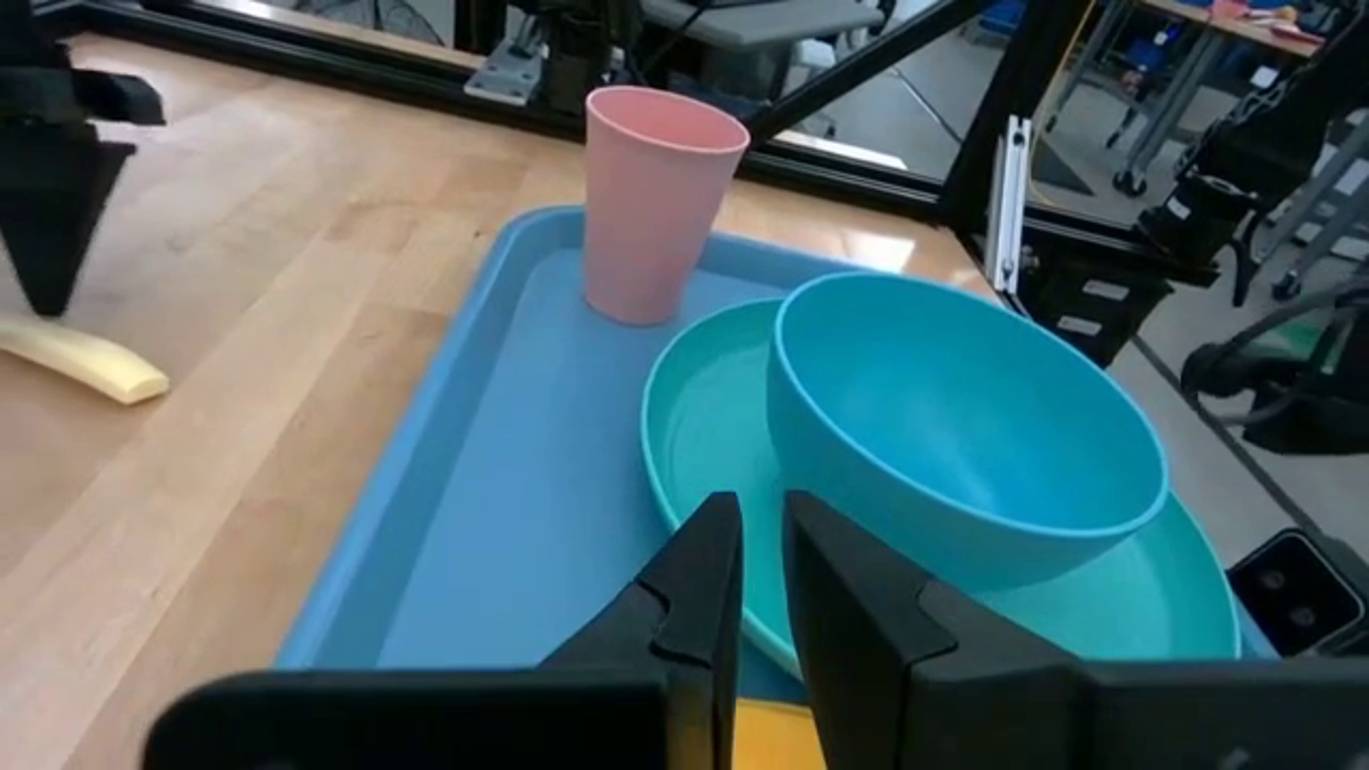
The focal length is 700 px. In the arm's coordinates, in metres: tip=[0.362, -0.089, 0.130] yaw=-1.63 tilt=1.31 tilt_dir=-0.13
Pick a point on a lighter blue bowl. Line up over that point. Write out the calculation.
Lighter blue bowl: at (965, 437)
Going straight down, the gripper lands: below the image
Offset right in the image ≈ 0.148 m
Offset up in the image ≈ 0.176 m
Image right, in the arm's axes = (cos(yaw), sin(yaw)) = (cos(-1.63), sin(-1.63)) = (-0.059, -0.998)
Image up, in the arm's axes = (-sin(yaw), cos(yaw)) = (0.998, -0.059)
Move = offset right · image right + offset up · image up = 0.148 · (-0.059, -0.998) + 0.176 · (0.998, -0.059) = (0.167, -0.158) m
New position = tip + move = (0.362, -0.089) + (0.167, -0.158) = (0.529, -0.247) m
Length of the move = √(0.167² + (-0.158)²) = 0.230 m
Already lined up (within 0.02 m)? 0.230 ≥ 0.02, so no
